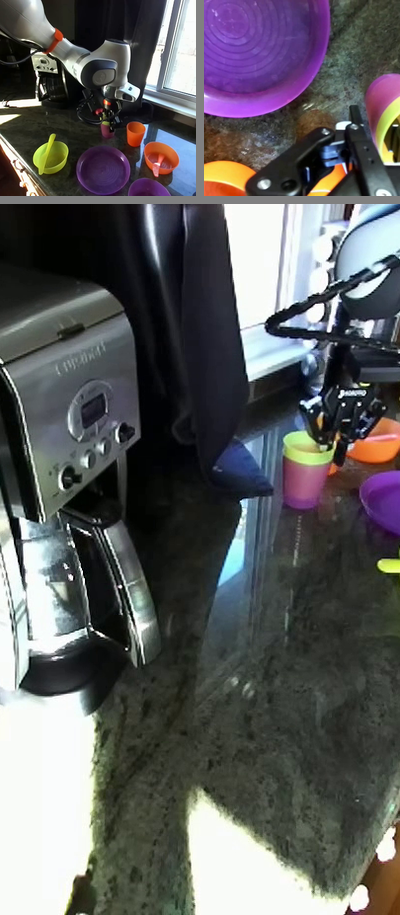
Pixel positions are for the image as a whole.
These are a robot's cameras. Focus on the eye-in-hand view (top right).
**please estimate depth for pixel (286, 23)**
20.1 cm.

**How far is pixel (298, 90) located from pixel (238, 146)?**
11.2 cm.

**From where the camera stands, is pixel (238, 146) or pixel (247, 47) closer?**
Pixel (247, 47).

